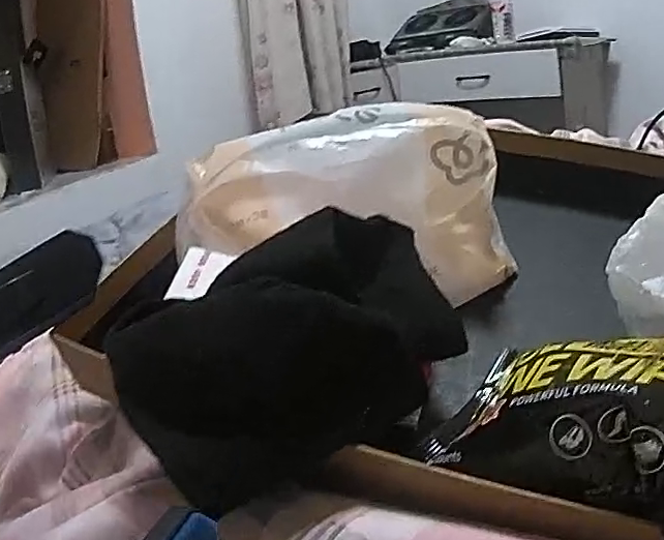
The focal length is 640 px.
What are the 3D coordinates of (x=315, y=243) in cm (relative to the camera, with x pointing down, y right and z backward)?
(-0.8, -0.5, -19.6)

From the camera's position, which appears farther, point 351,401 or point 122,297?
point 122,297

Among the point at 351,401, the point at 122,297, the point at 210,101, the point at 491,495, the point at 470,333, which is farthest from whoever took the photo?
the point at 210,101

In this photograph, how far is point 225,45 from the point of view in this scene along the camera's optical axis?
1962mm

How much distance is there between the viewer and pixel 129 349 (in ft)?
0.57

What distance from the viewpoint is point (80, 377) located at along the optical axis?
0.26 meters

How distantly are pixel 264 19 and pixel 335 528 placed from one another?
198.5 cm

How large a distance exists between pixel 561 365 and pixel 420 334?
0.05 meters

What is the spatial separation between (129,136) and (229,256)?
177.9 centimetres

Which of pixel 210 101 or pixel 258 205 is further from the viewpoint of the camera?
pixel 210 101

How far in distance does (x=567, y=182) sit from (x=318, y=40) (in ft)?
6.29

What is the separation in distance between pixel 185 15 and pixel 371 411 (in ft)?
6.28

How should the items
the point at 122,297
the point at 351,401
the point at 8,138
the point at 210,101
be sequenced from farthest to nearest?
the point at 210,101, the point at 8,138, the point at 122,297, the point at 351,401

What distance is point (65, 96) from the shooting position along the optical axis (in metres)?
1.95

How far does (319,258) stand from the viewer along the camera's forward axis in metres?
0.19

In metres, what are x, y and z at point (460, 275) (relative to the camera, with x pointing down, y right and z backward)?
(0.002, 0.052, -0.258)

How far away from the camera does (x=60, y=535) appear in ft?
0.57

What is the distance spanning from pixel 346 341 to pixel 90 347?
13.8 centimetres

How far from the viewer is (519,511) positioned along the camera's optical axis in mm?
151

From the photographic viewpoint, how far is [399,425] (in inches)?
8.00

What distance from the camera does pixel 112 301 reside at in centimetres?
27.7

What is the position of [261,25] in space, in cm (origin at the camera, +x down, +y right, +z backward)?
(-77.4, -25.2, -193.5)

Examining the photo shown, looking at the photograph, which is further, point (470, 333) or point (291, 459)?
point (470, 333)
